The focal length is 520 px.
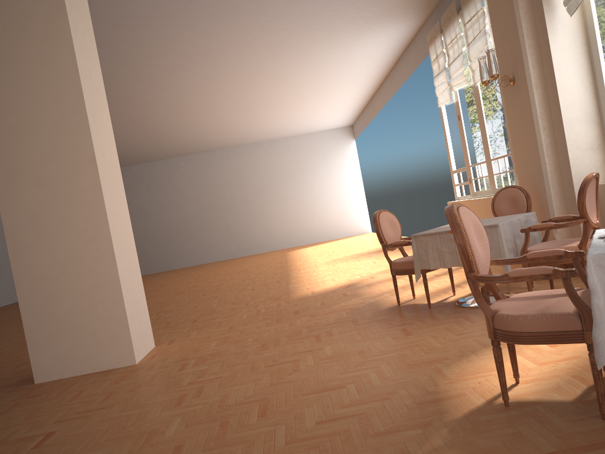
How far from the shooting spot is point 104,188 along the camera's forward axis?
4.60 metres

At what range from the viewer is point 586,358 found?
8.97ft

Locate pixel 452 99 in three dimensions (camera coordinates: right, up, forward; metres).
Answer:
(2.39, 2.14, 8.37)

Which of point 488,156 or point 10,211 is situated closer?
point 10,211

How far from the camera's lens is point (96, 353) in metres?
4.57

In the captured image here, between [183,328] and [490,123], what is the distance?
4814mm

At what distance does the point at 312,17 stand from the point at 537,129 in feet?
14.6

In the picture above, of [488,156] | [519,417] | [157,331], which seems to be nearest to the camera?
[519,417]

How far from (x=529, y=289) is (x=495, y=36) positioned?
281 centimetres

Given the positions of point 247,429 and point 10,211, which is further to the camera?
point 10,211

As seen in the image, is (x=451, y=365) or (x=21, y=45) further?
(x=21, y=45)

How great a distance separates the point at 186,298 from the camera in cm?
894

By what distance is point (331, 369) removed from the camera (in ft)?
11.1

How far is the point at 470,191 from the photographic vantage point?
8.29 m

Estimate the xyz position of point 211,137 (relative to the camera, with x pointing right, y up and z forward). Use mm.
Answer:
(-2846, 3009, 16439)

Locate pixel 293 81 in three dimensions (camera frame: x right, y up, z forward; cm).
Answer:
(-20, 336, 1158)

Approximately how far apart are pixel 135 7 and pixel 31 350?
14.4 feet

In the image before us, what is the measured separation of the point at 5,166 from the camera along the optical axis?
4.51 meters

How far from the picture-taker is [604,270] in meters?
1.84

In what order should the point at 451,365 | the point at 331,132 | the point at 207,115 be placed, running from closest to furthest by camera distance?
the point at 451,365 < the point at 207,115 < the point at 331,132

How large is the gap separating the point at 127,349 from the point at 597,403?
3657 millimetres

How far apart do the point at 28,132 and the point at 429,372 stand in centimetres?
382

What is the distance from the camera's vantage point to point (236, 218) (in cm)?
1917
